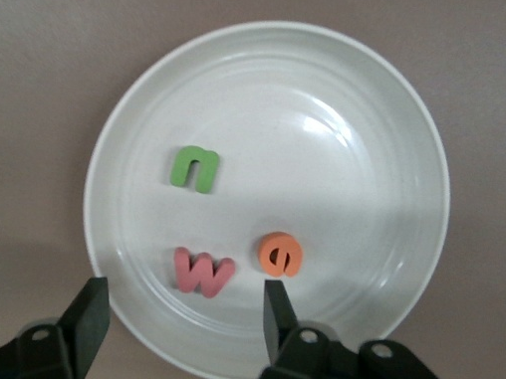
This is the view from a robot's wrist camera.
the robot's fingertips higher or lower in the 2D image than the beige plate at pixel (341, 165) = Lower.
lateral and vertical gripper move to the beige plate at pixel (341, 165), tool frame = Right by 8.6 cm and up by 4.8 cm.
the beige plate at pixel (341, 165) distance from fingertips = 12.0 cm.
